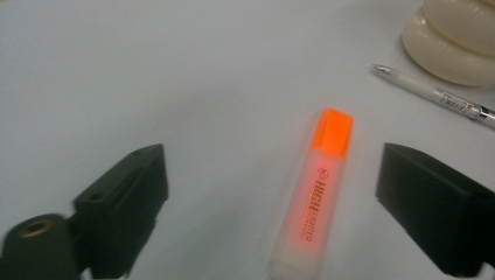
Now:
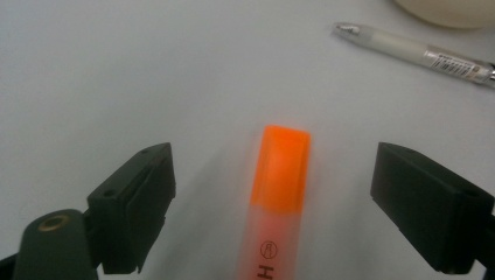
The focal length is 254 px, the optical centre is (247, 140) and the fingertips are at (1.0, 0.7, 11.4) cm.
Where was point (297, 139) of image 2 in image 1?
[345, 118]
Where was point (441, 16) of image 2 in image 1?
[446, 72]
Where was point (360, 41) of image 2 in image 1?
[389, 78]
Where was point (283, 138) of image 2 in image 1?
[336, 115]
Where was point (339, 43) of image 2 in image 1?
[374, 78]
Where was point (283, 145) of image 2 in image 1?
[336, 118]
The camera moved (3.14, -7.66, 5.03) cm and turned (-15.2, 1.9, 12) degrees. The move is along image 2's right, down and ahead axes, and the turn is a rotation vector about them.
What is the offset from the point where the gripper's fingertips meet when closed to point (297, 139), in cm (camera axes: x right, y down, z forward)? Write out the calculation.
Same point in image 1: (345, 118)
Lens distortion: small
Without the rotation = (345, 118) rotated by (15.2, -1.9, -12) degrees = (328, 27)
Disparity in y = 27 - 139 = -112 px
Pixels from centre = 27 - 140 = -113 px
Depth = (focal length * move down - pixels from centre * move ahead) / disparity = (254 * (-7.66) - (-113) * 5.03) / (-112) = (-1945.64 - (-568.39)) / (-112) = -1377.25 / (-112) = 12.3 cm
Right of the camera = (x - centre x) * depth / focal length = (297 - 247) * 12.3 / 254 = 2.4 cm
Down from the camera = (y - centre y) * depth / focal length = (139 - 140) * 12.3 / 254 = 0.0 cm
From the fingertips = (right, down, depth) - fingertips = (2.4, 0.0, 12.3) - (1.0, 0.7, 11.4) = (1.4, -0.7, 0.9) cm
Between the fingers? maybe
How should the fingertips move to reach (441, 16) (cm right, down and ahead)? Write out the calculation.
Same point in image 1: (446, 72)
Lens distortion: small
Without the rotation = (446, 72) rotated by (15.2, -1.9, -12) degrees = (431, -51)
Disparity in y = -51 - 16 = -67 px
Pixels from centre = -51 - 140 = -191 px
Depth = (focal length * move down - pixels from centre * move ahead) / disparity = (254 * (-7.66) - (-191) * 5.03) / (-67) = (-1945.64 - (-960.73)) / (-67) = -984.91 / (-67) = 14.7 cm
Right of the camera = (x - centre x) * depth / focal length = (441 - 247) * 14.7 / 254 = 11.2 cm
Down from the camera = (y - centre y) * depth / focal length = (16 - 140) * 14.7 / 254 = -7.2 cm
From the fingertips = (right, down, depth) - fingertips = (11.2, -7.2, 14.7) - (1.0, 0.7, 11.4) = (10.2, -7.9, 3.3) cm
Between the fingers? no
